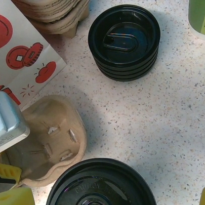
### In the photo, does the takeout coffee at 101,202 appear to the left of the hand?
Yes

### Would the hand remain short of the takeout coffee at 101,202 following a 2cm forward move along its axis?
Yes

